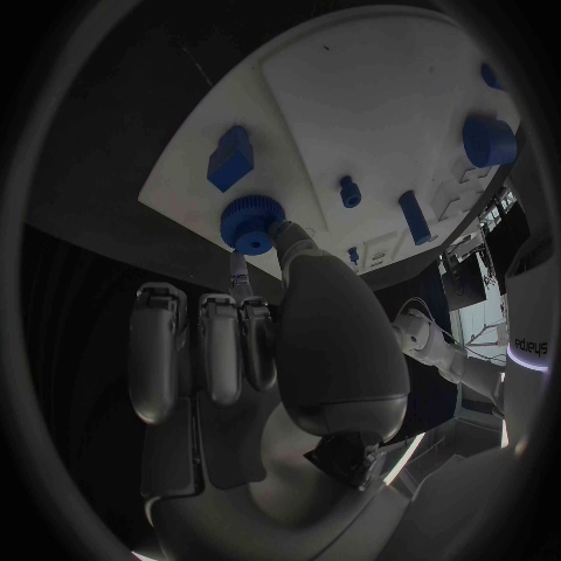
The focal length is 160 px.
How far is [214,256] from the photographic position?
19.5 centimetres

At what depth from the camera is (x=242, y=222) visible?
0.12 meters

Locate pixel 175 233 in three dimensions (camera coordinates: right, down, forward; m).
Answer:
(-0.108, -0.040, 0.143)

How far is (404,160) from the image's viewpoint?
7.6cm

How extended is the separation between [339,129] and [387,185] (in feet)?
0.21

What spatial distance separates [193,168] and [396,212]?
0.18m

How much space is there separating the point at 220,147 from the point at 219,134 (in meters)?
0.01

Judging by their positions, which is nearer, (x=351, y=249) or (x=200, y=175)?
(x=200, y=175)

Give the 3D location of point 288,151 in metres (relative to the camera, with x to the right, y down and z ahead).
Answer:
(0.007, -0.067, 0.089)

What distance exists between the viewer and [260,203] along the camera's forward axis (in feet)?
0.38

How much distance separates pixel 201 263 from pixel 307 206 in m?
0.15

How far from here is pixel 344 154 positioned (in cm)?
7.8

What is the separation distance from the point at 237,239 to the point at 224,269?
4.42 inches

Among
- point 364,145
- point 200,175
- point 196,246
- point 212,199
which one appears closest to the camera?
point 364,145

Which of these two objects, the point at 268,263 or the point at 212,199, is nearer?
the point at 212,199

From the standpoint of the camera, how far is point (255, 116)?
0.07 meters

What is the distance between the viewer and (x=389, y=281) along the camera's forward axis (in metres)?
0.51

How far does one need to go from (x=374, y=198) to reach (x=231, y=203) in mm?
119

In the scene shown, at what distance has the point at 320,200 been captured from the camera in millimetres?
110

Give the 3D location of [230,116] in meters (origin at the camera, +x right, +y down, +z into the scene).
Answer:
(-0.025, -0.071, 0.065)

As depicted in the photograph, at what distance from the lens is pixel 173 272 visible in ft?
0.70

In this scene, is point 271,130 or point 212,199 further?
point 212,199

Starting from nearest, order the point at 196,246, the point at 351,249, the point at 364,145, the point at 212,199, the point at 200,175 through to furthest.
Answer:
the point at 364,145, the point at 200,175, the point at 212,199, the point at 196,246, the point at 351,249
